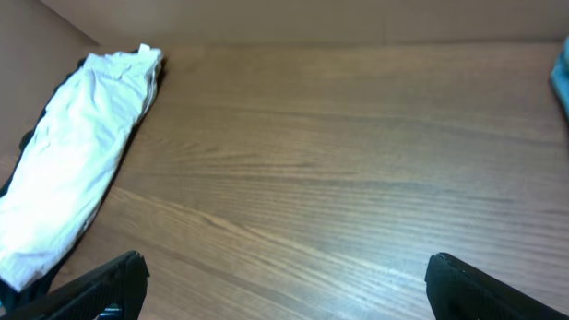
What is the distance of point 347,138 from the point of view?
47.2cm

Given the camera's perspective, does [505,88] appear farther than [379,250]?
Yes

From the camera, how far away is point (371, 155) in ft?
1.463

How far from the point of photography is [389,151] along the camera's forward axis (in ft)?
1.441

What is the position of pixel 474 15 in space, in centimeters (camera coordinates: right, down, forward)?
(27.8, -21.2, 43.0)

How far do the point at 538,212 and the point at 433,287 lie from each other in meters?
0.358

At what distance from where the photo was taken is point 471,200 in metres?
0.375

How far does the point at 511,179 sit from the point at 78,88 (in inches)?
32.91

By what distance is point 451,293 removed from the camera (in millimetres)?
81

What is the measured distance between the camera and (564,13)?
0.392 m

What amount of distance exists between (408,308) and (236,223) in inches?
10.36

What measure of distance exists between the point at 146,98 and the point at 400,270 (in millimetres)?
599

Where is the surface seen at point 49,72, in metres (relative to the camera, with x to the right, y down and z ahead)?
(-0.678, -0.253, 0.856)

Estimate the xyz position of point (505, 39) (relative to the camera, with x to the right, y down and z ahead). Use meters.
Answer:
(0.341, -0.186, 0.453)

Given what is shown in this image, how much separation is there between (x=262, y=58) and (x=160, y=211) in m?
0.361

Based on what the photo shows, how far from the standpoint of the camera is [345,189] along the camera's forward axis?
43.6 cm

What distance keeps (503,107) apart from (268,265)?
39.6cm

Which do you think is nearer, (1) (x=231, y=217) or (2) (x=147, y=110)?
(1) (x=231, y=217)

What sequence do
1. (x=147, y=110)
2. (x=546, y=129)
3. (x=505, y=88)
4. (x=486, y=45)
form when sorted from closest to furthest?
(x=546, y=129) → (x=505, y=88) → (x=486, y=45) → (x=147, y=110)

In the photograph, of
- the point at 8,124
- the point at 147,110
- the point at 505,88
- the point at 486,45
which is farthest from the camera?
the point at 8,124

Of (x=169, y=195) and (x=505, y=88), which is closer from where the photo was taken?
(x=505, y=88)

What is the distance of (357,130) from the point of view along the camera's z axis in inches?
18.60

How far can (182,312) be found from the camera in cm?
43.8
